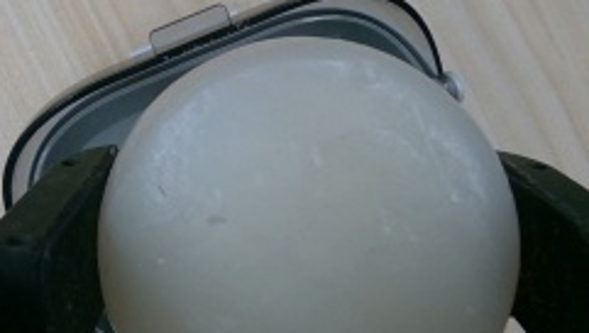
Q1. the depth at point <191, 250>?
A1. Around 0.074 m

Q2. Can the camera see the white ball right now? Write 1 for yes and 0 for no.
A2. 1

